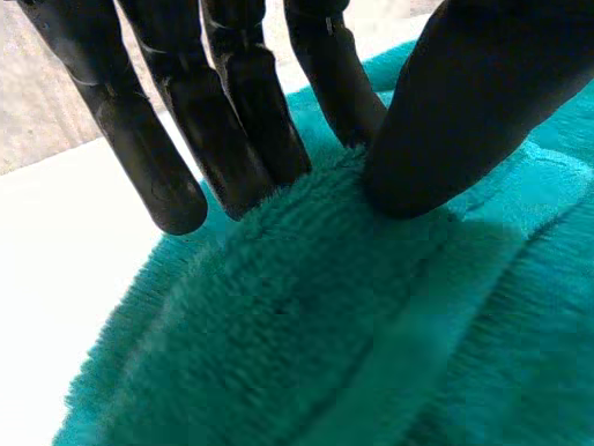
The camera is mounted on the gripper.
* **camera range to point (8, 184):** 0.488 meters
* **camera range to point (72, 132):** 0.595 meters
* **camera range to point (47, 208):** 0.344 meters
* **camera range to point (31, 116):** 0.566 meters
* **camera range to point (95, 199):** 0.331 meters
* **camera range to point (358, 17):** 0.809 meters
